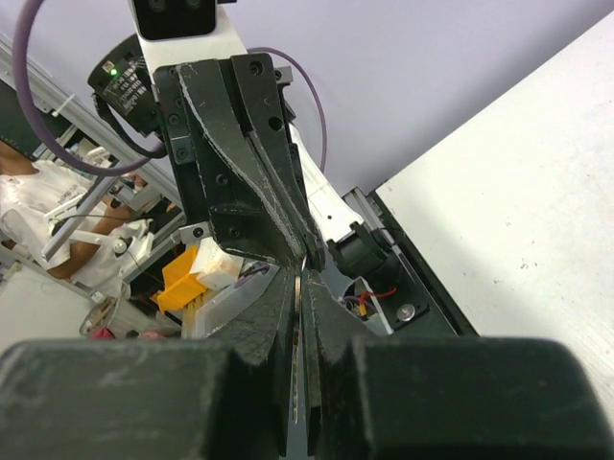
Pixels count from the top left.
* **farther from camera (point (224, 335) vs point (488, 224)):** point (488, 224)
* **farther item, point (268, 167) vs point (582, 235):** point (582, 235)
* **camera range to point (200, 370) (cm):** 3.3
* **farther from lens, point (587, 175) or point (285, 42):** point (285, 42)
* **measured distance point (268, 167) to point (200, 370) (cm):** 15.1
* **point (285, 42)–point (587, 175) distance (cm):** 54.7
